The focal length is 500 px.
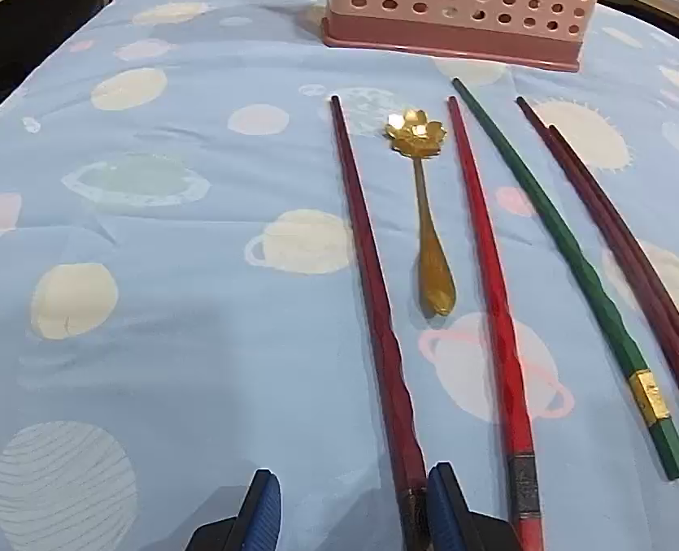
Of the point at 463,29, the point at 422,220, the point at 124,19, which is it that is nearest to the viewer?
the point at 422,220

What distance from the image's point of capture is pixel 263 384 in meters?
0.146

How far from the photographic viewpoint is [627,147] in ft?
0.836

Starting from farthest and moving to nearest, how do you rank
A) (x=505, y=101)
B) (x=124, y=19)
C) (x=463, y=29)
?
(x=124, y=19)
(x=463, y=29)
(x=505, y=101)

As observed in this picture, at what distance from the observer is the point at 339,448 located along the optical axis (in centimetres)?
13.4

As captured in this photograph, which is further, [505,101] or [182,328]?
[505,101]

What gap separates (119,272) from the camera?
0.562 feet

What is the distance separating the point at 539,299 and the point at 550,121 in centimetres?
13.9

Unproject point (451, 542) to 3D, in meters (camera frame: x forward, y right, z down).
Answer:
(0.088, 0.023, 0.053)

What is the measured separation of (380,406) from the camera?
143mm

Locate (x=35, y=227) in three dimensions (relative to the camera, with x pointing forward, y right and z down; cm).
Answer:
(18.6, -13.0, -2.5)

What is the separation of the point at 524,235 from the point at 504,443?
0.094 meters

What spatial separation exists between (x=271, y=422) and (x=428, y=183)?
0.126 m

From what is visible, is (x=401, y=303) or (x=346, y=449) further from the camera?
(x=401, y=303)

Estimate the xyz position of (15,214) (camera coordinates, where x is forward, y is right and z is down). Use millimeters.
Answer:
(191, -145, -33)

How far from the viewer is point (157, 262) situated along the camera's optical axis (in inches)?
6.89

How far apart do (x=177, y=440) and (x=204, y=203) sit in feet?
0.329

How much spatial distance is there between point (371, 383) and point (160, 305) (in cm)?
7.5

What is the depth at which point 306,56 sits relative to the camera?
0.291m

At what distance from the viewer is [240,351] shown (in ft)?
0.502

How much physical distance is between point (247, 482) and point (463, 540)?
6.6 centimetres

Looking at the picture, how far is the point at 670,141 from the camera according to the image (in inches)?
10.64

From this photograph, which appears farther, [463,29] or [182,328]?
[463,29]
